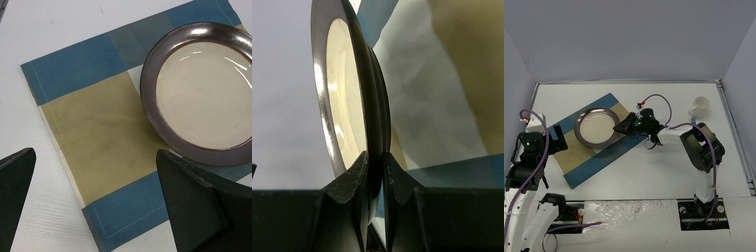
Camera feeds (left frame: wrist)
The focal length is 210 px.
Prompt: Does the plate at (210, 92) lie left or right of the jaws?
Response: Right.

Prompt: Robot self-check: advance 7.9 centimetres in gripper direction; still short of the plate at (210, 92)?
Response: Yes.

